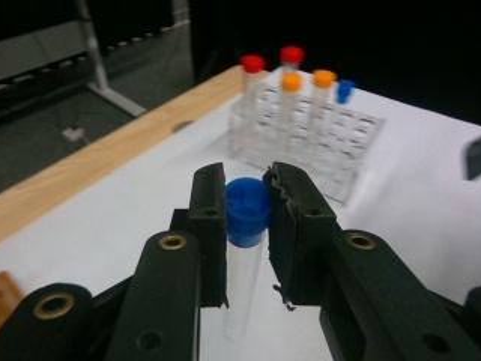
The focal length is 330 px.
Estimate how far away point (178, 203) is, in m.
0.364
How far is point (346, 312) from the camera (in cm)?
7.0
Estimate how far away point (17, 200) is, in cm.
39.7
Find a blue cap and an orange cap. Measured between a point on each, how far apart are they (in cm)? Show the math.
Blue cap: pixel (245, 193), depth ≈ 9.7 cm
Orange cap: pixel (323, 78), depth ≈ 32.4 cm
Offset in the image plane ≈ 14.4 cm
Depth offset = 32.4 − 9.7 = 22.7 cm
Straight-line distance = √(offset in the image plane² + depth offset²) = √(14.4² + 22.7²) = 26.9 cm
